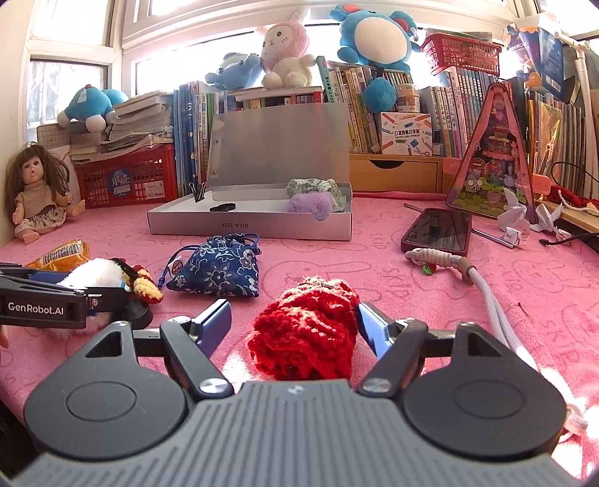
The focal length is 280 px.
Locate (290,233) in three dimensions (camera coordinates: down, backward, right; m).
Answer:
(-0.005, -0.348, -0.007)

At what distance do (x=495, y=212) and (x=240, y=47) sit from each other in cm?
83.7

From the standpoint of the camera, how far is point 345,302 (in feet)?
0.403

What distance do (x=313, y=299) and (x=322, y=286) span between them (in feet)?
0.039

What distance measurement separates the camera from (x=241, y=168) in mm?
603

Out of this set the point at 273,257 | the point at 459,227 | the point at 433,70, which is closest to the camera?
the point at 273,257

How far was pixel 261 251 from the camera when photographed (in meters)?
0.291

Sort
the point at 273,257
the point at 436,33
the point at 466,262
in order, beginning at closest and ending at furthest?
the point at 466,262 → the point at 273,257 → the point at 436,33

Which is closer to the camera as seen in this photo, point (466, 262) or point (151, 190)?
point (466, 262)

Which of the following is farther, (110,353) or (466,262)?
(466,262)

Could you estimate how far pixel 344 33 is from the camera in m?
0.544

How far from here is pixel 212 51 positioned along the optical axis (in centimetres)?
74.3

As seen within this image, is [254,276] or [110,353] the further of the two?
[254,276]

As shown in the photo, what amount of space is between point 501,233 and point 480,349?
0.377 metres

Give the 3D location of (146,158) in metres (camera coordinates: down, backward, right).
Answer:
(-0.203, -0.618, -0.382)

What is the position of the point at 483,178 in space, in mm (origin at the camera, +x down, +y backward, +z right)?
(-108, -417, 340)

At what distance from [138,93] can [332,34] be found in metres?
0.728

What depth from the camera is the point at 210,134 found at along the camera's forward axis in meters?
0.623

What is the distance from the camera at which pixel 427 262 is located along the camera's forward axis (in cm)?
25.8

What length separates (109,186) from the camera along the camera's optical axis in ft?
2.165

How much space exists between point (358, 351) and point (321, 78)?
24.53 inches

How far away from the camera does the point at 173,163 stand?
0.623 m

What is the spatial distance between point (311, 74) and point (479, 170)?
453mm
